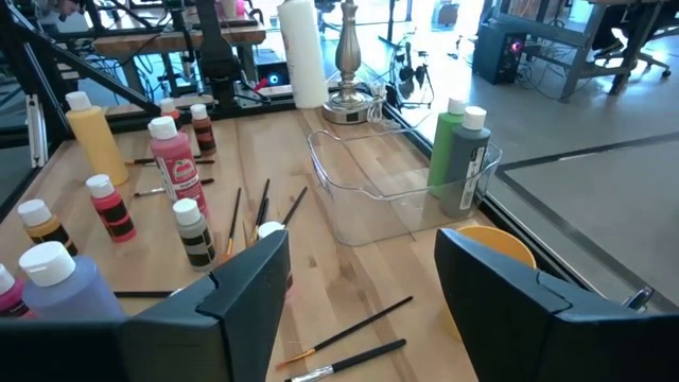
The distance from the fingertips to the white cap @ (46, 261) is 26.3cm.
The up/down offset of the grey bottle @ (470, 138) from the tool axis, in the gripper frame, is 4.0cm down.
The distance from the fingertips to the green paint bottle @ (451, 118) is 42.6cm.
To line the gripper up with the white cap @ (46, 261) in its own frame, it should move 22.2cm left and 8.0cm down.
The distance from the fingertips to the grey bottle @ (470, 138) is 38.5cm.
